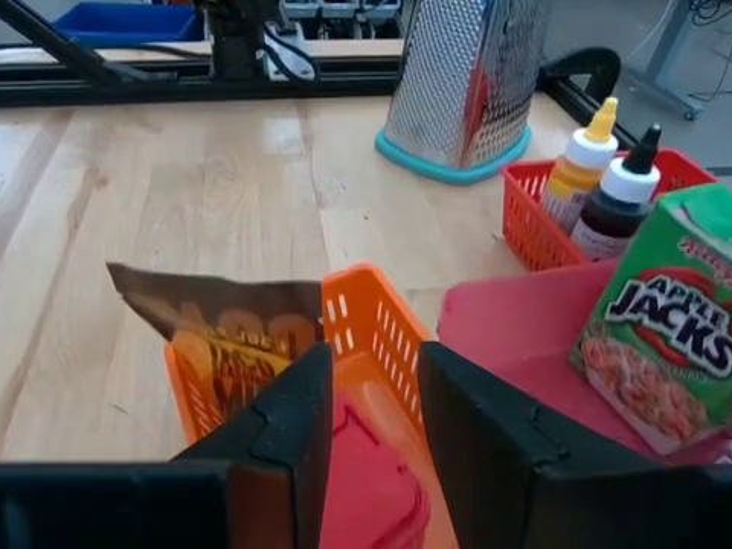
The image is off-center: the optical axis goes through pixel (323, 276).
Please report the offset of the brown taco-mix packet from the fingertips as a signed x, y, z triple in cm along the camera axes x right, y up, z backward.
(-4.1, 0.0, -6.8)
